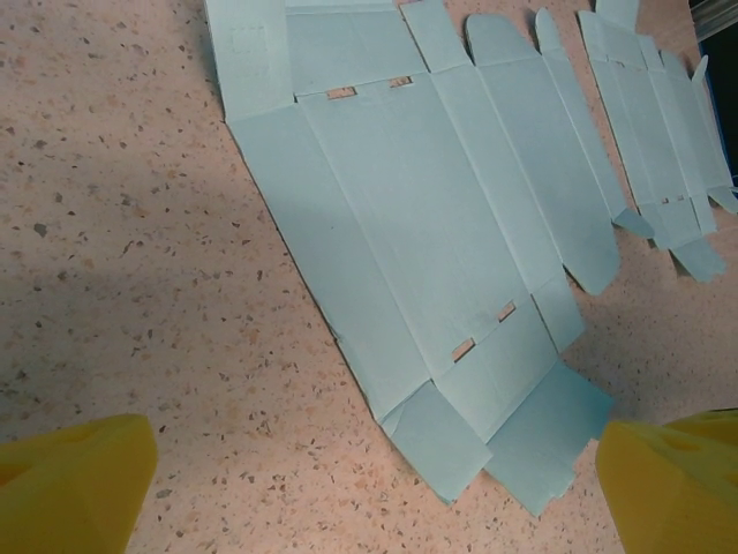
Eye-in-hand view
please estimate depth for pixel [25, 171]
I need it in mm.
approximately 141 millimeters
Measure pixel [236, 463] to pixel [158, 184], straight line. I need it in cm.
approximately 10.5 centimeters
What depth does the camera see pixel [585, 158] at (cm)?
approximately 36.4 centimeters
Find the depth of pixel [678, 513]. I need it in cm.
approximately 7.0 centimeters
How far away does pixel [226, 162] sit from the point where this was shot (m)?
approximately 0.181 meters
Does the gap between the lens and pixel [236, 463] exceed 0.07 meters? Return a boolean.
true
